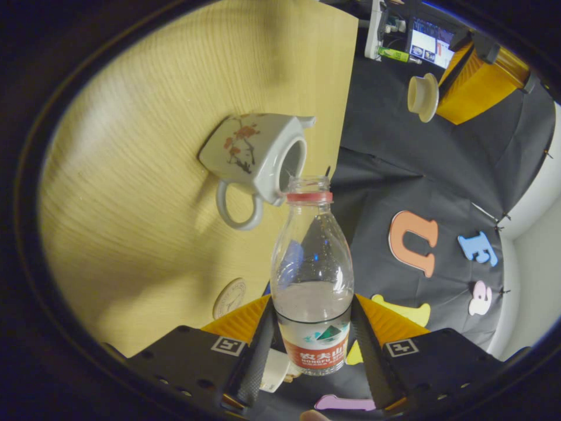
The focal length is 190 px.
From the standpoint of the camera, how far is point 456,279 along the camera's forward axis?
48.6 cm

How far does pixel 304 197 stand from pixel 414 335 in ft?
0.367

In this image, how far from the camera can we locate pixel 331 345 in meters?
0.101

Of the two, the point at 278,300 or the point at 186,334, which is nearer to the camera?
the point at 186,334

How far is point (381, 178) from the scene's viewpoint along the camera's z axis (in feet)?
2.356

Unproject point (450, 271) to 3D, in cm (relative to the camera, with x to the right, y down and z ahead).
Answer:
(67.4, 26.3, 51.2)

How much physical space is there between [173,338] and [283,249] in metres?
0.090

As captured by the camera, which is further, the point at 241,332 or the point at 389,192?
the point at 389,192

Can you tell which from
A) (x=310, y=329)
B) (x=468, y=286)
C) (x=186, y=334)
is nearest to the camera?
(x=186, y=334)

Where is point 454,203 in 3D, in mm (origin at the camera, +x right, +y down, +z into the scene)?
(763, -61, 597)

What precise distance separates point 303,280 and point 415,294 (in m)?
0.698

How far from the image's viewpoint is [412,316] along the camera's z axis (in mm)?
464

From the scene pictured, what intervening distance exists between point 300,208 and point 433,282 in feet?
2.497

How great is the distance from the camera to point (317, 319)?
0.101 metres

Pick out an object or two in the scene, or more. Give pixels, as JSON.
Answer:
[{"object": "round pale coaster", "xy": [229, 298]}, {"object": "water bottle", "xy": [312, 275]}, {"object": "white teapot lid", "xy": [423, 96]}, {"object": "light wooden table", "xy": [175, 106]}]

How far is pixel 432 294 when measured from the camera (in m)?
0.492

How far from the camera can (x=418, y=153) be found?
661 mm

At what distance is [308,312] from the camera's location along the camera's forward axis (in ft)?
0.338
